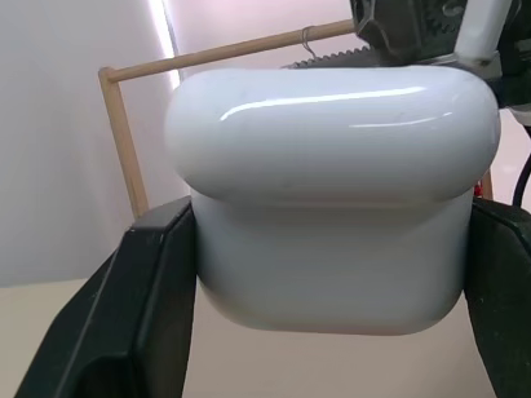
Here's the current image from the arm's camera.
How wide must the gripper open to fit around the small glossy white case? 4.8 cm
